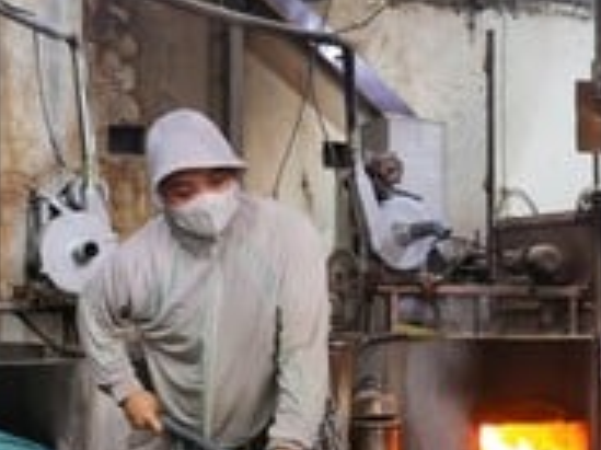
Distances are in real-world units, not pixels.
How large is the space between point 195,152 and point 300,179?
690 cm

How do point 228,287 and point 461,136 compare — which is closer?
point 228,287

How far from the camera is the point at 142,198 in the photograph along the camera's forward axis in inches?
350

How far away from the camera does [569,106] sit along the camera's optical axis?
35.6 ft

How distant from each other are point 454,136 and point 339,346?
450 centimetres

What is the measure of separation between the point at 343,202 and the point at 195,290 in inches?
193

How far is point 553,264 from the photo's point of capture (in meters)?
7.17

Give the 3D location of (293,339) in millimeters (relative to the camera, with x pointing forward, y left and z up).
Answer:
(2736, 16, -266)

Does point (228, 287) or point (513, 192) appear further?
point (513, 192)

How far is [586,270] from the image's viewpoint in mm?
7157

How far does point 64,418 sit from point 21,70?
3679mm

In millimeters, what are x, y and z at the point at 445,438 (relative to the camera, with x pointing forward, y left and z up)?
(7036, -856, -1269)

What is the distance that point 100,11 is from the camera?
29.2ft

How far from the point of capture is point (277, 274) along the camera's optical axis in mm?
2787

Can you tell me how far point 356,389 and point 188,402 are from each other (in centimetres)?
389

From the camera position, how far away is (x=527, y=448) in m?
7.01

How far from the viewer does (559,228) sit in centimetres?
734

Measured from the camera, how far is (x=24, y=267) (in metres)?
7.27

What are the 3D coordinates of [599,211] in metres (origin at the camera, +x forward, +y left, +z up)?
(6.90, -1.70, 0.07)

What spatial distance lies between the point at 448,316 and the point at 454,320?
0.05 m
